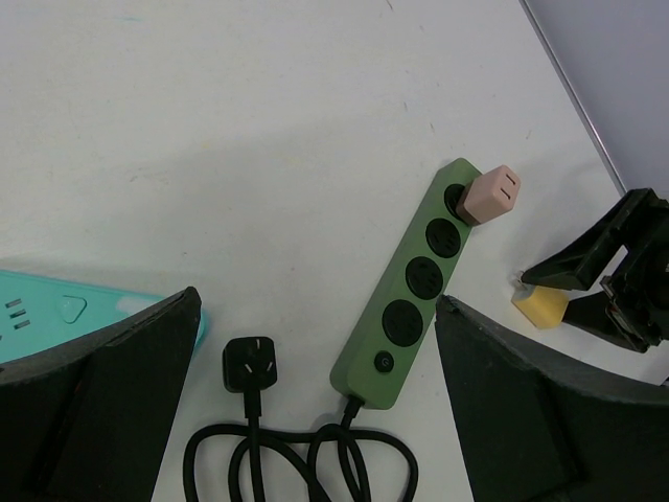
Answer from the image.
1. Given 400 millimeters, is the point at (540, 36) nearer the camera than that?
no
2. Could you check which is nearer to the camera, the point at (456, 46) or the point at (228, 139)?
the point at (228, 139)
3. Compute the depth of the point at (663, 370) in camera coordinates.
486 millimeters
4. How far is the point at (583, 358) from me, looking through this camera?
433 millimeters
5. Estimate the camera's range to the point at (506, 51).
527 millimeters
6. Please estimate how far the point at (540, 36) lies from the point at (506, 51).
102 millimeters
7. camera to the point at (212, 274) distance pls
301 millimeters
8. How far is the point at (212, 274) located from the point at (228, 139)?
114 millimeters
